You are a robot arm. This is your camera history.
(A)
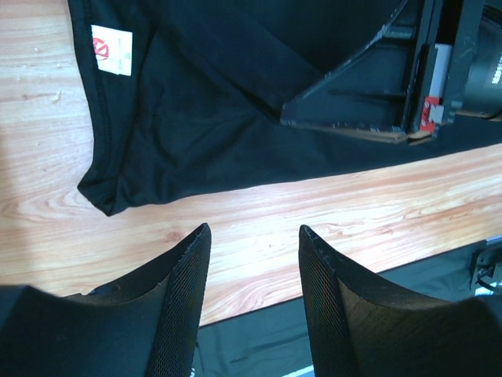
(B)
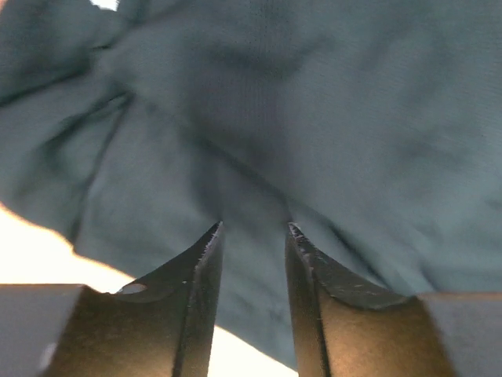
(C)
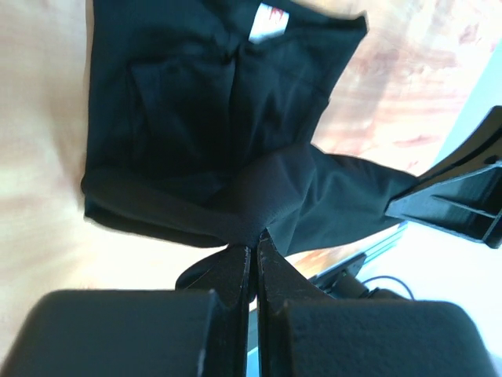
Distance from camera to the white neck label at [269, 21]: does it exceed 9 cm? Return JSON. {"result": true}
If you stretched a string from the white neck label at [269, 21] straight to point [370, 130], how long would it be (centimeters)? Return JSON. {"result_cm": 24.4}
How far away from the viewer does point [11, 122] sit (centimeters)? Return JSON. {"result_cm": 15.9}
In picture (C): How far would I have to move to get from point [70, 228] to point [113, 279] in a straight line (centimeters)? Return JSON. {"result_cm": 7.0}
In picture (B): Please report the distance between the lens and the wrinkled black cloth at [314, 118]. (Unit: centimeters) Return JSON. {"result_cm": 13.4}
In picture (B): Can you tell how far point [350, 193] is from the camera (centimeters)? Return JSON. {"result_cm": 14.9}
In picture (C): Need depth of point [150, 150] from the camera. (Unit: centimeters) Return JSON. {"result_cm": 21.6}
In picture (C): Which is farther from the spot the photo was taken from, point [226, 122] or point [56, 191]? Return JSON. {"result": "point [226, 122]"}
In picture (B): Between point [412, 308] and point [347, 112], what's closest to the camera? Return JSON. {"result": "point [412, 308]"}
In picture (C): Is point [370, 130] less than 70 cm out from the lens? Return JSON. {"result": true}
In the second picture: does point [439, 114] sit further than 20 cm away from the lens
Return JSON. {"result": false}
